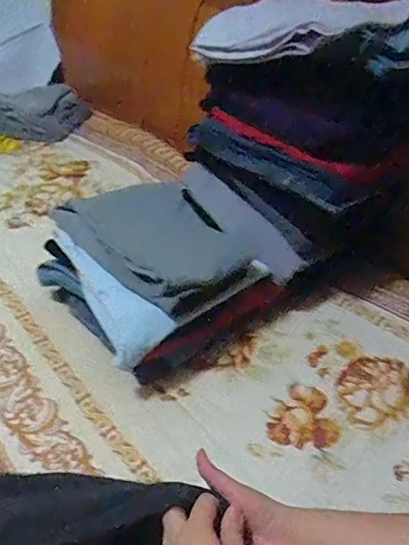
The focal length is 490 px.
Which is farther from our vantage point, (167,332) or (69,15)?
(69,15)

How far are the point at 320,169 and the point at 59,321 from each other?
20.71 inches

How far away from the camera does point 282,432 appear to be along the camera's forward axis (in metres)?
0.690

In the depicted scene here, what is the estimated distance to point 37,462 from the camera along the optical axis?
25.59 inches

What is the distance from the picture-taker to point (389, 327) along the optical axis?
0.849 metres

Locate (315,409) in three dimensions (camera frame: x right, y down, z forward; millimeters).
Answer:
(162, 201, 721)

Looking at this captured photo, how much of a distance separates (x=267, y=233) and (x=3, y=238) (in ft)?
1.934

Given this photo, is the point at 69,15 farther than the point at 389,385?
Yes

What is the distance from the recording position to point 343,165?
0.808 metres

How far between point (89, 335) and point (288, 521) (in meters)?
0.499

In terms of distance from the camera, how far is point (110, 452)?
665 mm

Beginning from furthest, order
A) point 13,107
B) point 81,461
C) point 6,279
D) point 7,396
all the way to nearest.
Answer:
point 13,107, point 6,279, point 7,396, point 81,461

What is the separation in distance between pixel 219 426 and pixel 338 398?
7.31 inches

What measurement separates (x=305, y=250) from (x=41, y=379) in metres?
0.488

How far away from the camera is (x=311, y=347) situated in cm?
82.3

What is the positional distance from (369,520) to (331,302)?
49.1cm

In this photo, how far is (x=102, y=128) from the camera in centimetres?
148.6

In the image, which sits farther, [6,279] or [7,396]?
[6,279]

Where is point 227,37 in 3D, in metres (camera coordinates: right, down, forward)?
(0.041, -0.418, 0.866)

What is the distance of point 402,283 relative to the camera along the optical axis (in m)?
0.963

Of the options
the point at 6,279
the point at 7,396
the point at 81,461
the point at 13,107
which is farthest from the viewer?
the point at 13,107

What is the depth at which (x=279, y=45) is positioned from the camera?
0.764 m

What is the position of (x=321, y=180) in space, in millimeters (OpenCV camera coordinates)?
(201, -159, 849)
